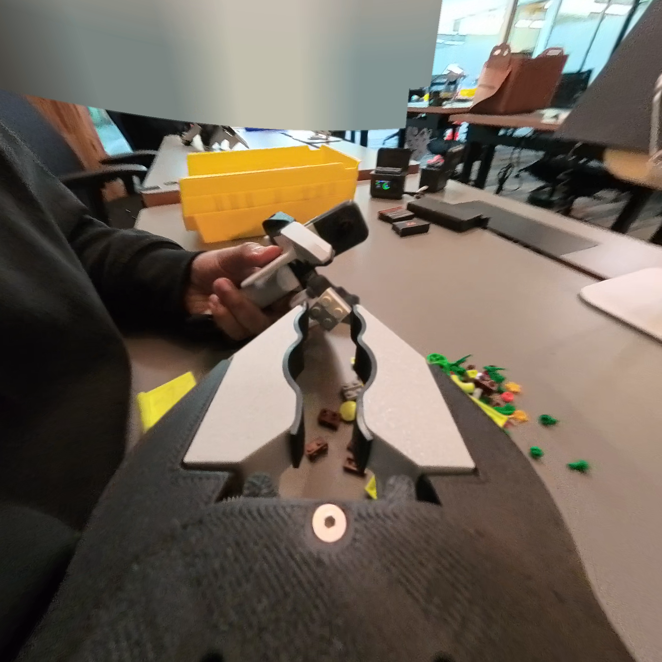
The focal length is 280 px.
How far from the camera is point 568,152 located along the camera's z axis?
143.7 centimetres

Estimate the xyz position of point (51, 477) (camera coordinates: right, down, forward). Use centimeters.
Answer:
(-15.6, 8.2, 15.5)

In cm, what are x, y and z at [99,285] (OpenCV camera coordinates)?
(-23.2, -4.6, 27.9)

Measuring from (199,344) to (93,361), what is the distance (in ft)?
0.279

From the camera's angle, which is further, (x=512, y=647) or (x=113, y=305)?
(x=113, y=305)

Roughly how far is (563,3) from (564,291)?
23.219ft

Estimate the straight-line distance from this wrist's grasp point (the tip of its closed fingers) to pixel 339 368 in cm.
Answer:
11.2

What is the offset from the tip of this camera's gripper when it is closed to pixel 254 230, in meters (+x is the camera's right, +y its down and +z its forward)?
(-0.131, -0.157, 0.323)

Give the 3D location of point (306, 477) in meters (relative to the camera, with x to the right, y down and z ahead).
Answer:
(-0.016, 0.096, 0.182)

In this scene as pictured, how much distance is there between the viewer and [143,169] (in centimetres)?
81.6

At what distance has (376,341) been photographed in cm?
10.4

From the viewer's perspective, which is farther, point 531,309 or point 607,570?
point 531,309

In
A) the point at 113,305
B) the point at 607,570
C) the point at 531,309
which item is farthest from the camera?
the point at 531,309

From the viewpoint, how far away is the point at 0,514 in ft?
0.416

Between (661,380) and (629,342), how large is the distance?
47 mm

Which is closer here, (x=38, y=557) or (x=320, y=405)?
(x=38, y=557)

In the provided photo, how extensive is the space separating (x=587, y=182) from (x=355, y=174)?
1819mm

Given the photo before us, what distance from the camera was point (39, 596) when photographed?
0.112m

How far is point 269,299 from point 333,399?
10.3cm

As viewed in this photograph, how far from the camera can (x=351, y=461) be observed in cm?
18.5

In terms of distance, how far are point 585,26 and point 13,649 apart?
681.3 centimetres

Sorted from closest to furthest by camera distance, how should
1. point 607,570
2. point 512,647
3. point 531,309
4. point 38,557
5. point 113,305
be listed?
point 512,647
point 38,557
point 607,570
point 113,305
point 531,309

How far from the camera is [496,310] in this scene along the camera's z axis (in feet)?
1.022

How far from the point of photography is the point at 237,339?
26.3 cm

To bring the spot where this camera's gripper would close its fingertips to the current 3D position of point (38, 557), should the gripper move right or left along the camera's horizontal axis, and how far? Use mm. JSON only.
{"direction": "left", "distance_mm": 124}

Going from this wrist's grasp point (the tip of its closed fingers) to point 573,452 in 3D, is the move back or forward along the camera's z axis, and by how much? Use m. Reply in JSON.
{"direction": "forward", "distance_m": 0.036}

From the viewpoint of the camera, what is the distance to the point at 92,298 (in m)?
0.227
